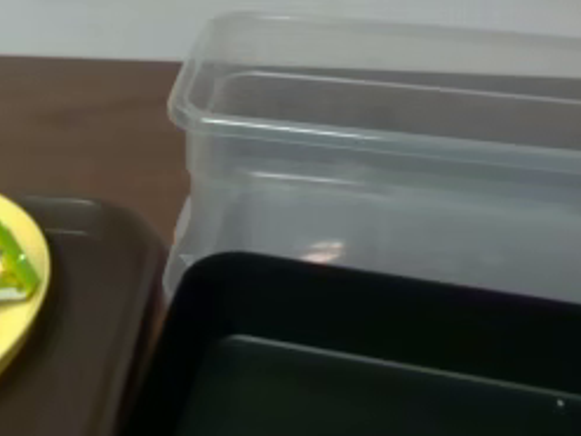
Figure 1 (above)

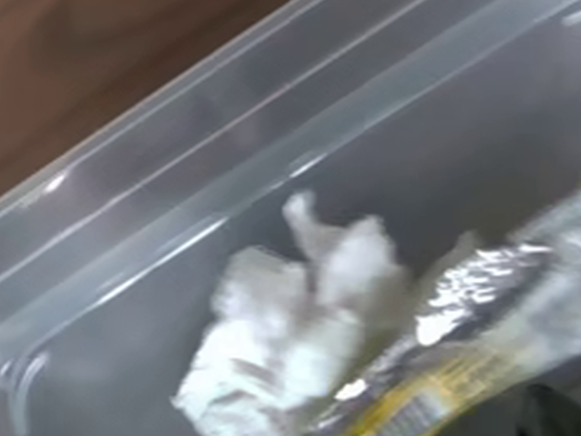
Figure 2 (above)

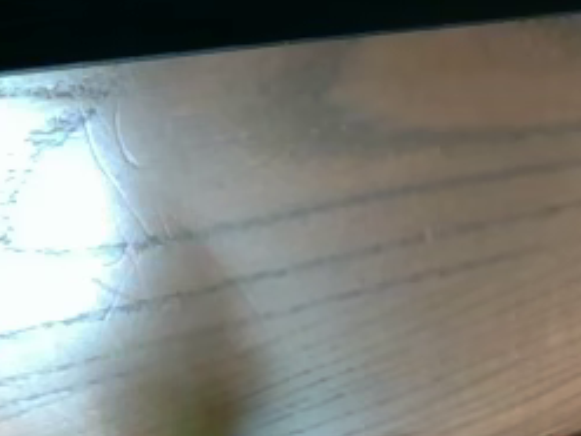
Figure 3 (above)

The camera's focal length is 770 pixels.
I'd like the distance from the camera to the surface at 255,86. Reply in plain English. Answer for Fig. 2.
I'd estimate 0.222 metres.
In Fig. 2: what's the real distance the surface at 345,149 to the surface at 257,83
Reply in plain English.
My estimate is 0.083 metres.
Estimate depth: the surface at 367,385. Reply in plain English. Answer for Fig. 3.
0.284 metres or so.
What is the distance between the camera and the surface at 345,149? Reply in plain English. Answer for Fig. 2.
The surface at 345,149 sits about 0.298 metres away.
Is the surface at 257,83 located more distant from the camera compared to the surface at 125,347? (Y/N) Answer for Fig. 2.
N.
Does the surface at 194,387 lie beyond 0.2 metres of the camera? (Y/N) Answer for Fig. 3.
Y.
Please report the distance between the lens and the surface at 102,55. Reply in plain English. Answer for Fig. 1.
Maybe 0.594 metres.
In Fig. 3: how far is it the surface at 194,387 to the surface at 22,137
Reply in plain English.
Roughly 0.109 metres in a straight line.
